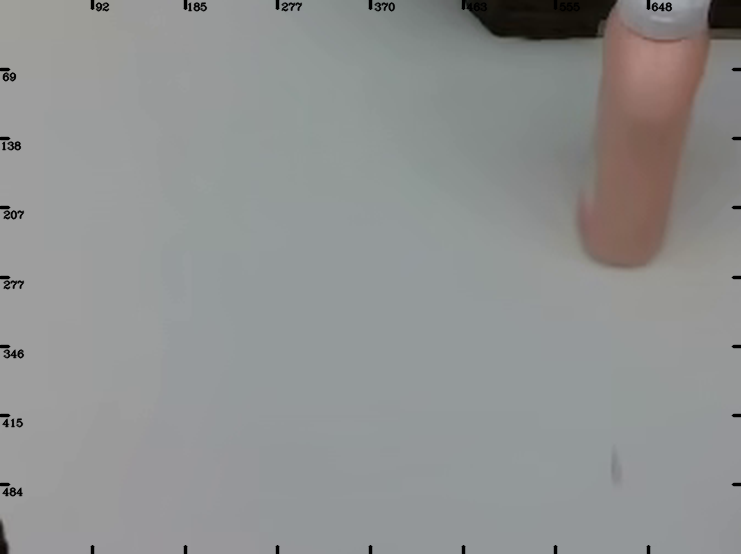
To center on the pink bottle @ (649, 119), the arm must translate right.
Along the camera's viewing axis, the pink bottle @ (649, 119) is 41.1 centimeters out.
